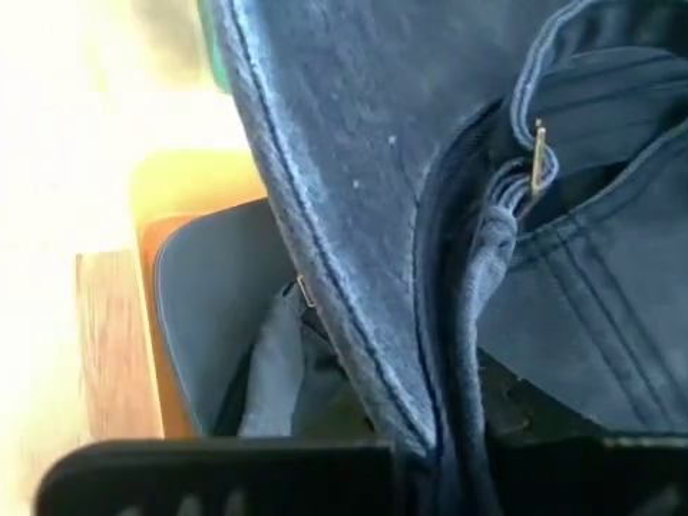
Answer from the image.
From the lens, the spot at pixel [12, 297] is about 25 cm away.
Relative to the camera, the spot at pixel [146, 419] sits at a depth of 26 cm.
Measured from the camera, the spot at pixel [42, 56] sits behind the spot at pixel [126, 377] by 4 cm.
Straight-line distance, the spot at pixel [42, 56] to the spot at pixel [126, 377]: 20 cm.
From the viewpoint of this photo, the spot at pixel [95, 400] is 25 cm away.
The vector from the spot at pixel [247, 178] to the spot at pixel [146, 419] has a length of 15 cm.
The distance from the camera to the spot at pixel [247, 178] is 28 cm.
